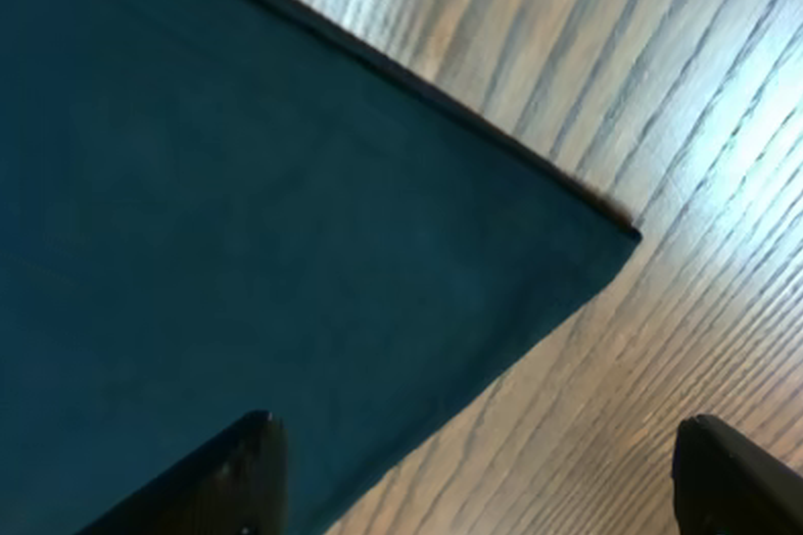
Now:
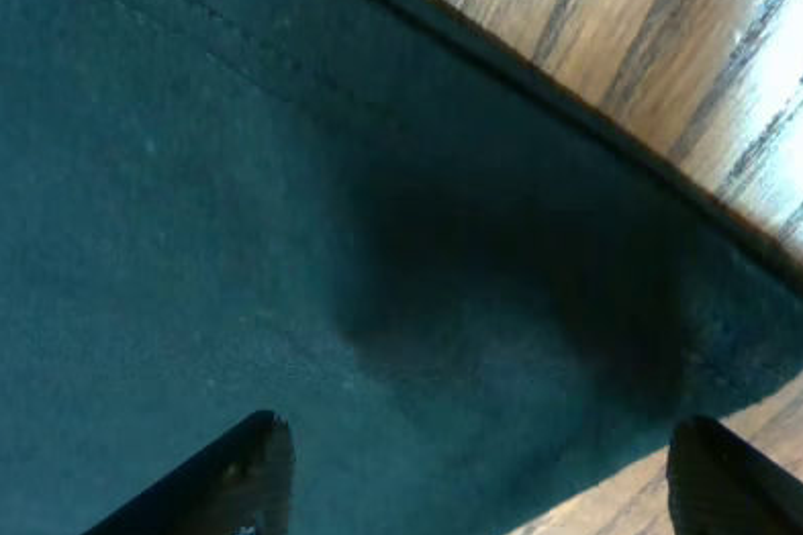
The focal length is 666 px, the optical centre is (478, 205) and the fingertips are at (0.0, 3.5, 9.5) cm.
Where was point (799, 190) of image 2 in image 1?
[612, 172]
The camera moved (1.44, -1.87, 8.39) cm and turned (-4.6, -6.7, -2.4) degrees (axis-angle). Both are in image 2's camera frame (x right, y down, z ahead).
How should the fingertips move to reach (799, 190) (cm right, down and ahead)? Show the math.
Match in image 1: (612, 172)
Lens distortion: small
Without the rotation = (612, 172) rotated by (4.6, 6.7, 2.4) degrees = (699, 124)
Parallax in x = 699 − 799 = -100 px
Pixels from centre = 699 − 478 = 221 px
Depth = (focal length × move right − pixels from centre × move ahead) / parallax = (666 × 1.44 − 221 × 8.39) / (-100) = (959.04 − 1854.19) / (-100) = -895.15 / (-100) = 9.0 cm
Right of the camera = (x − centre x) × depth / focal length = (799 − 478) × 9.0 / 666 = 4.3 cm
Down from the camera = (y − centre y) × depth / focal length = (190 − 205) × 9.0 / 666 = -0.2 cm
Offset = (right, down, depth) − fingertips = (4.3, -0.2, 9.0) − (0.0, 3.5, 9.5) = (4.3, -3.7, -0.5) cm
If I closed now, would that point be between the fingertips? no
